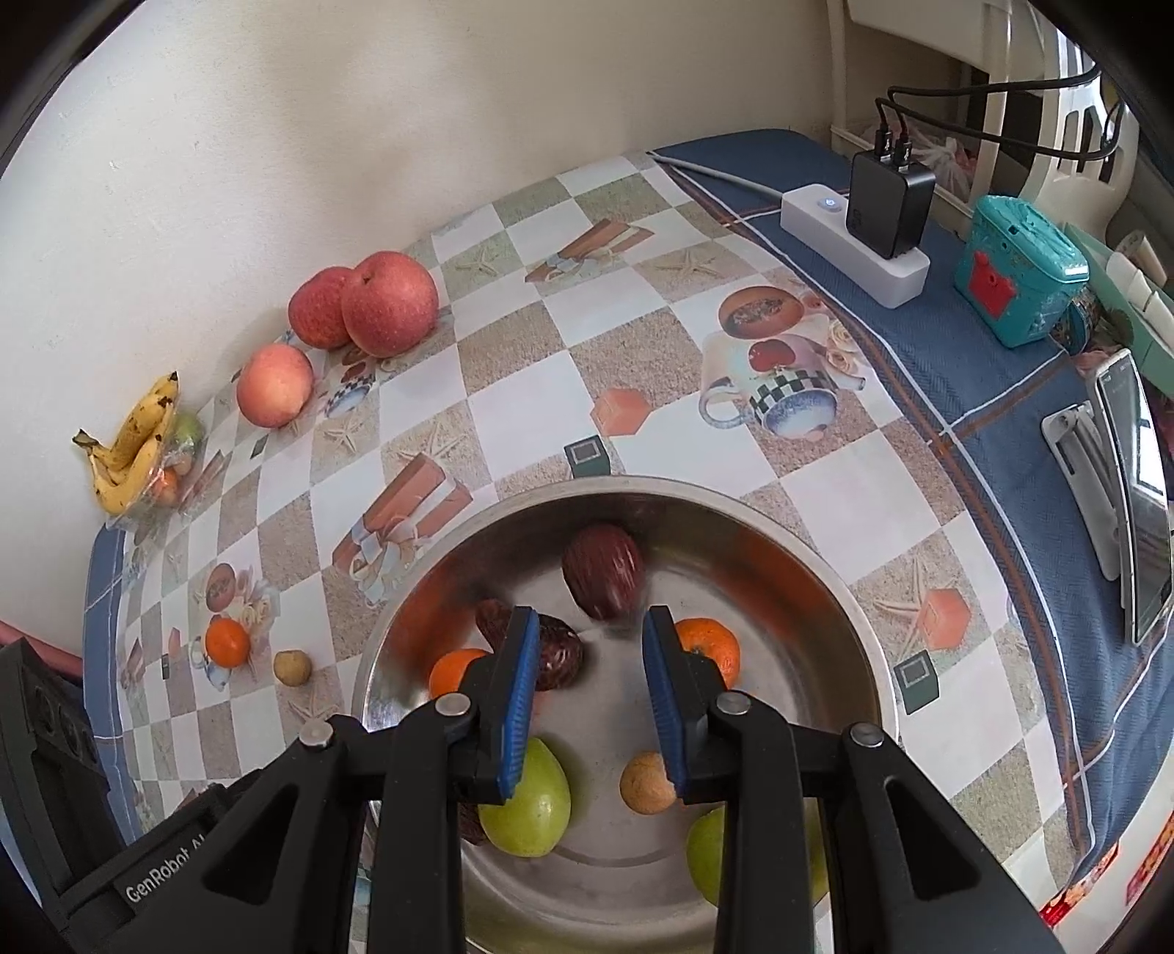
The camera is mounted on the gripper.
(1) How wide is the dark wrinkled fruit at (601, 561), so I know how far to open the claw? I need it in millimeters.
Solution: 33 mm
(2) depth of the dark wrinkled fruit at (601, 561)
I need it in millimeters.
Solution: 187 mm
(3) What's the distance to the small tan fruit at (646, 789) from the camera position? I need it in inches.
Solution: 6.0 in
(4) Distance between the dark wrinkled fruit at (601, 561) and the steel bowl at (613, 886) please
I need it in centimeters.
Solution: 15.8 cm
